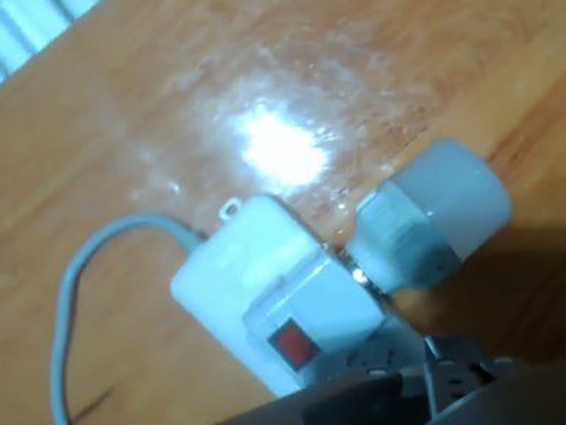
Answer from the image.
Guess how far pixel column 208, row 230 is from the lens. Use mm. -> 362 mm.
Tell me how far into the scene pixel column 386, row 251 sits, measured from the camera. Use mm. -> 266 mm.
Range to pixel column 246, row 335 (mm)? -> 330 mm.
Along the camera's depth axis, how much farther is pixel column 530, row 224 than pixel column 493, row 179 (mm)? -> 84 mm.
